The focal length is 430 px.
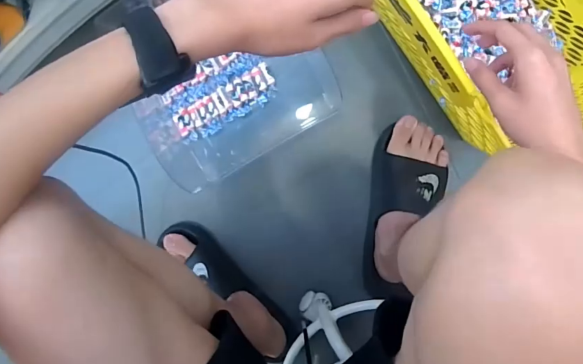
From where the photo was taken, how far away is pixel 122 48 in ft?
0.782

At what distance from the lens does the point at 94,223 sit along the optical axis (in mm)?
301

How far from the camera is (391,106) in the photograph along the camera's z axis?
66.3 cm

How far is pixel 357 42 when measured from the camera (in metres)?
0.660

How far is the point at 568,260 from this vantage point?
0.435 feet

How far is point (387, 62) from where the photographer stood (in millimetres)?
659

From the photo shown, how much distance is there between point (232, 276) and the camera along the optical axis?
0.673 meters

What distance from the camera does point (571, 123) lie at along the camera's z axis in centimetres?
28.5

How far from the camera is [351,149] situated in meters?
0.671
